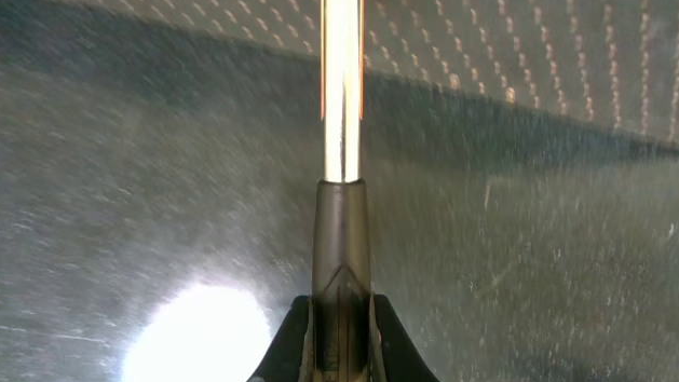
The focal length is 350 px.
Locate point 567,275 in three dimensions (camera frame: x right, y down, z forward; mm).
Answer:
(187, 70, 288)

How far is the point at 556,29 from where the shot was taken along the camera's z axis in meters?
0.244

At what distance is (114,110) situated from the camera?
11.35 inches

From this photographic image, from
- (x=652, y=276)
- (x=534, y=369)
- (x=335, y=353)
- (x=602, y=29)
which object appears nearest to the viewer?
(x=335, y=353)

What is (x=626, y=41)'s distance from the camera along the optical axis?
0.243 m

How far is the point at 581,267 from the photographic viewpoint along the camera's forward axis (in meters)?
0.290

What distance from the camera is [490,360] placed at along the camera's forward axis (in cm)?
26.7

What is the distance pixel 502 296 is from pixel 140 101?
33.4 centimetres

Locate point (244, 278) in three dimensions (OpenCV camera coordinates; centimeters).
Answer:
(-7.2, 6.7, 26.6)

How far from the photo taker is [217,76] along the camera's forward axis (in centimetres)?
30.3

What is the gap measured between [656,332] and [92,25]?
53.6cm

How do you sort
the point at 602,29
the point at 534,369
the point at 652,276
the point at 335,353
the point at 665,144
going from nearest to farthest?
the point at 335,353 < the point at 602,29 < the point at 534,369 < the point at 652,276 < the point at 665,144

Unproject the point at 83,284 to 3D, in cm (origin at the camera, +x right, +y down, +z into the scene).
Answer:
(-18.7, 6.8, 25.6)

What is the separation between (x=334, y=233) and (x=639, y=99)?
32.6cm

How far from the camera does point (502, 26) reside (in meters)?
0.249

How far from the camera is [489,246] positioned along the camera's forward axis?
288 mm

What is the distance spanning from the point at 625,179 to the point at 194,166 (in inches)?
14.63

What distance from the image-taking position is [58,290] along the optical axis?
25.4 cm

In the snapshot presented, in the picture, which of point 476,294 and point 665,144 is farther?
point 665,144

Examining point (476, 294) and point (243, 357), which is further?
point (476, 294)

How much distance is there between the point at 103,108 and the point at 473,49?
0.984 ft

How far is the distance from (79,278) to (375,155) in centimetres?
24.3

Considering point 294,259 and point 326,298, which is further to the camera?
point 294,259
